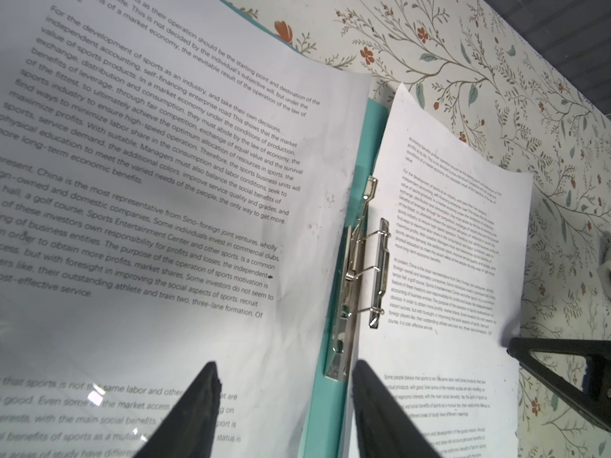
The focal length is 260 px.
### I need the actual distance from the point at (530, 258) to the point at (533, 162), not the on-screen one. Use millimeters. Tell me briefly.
From the point at (530, 258) to the point at (533, 162) it is 124 millimeters.

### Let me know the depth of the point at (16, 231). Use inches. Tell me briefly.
The point at (16, 231) appears at a camera distance of 4.0 inches.

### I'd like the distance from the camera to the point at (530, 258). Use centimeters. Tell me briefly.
Along the camera's viewing axis, the point at (530, 258) is 34.0 centimeters out.

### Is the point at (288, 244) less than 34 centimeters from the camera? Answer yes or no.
yes

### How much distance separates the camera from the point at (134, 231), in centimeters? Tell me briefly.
Measured from the camera, the point at (134, 231) is 12.4 centimeters away.

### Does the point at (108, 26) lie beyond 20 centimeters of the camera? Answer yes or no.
no

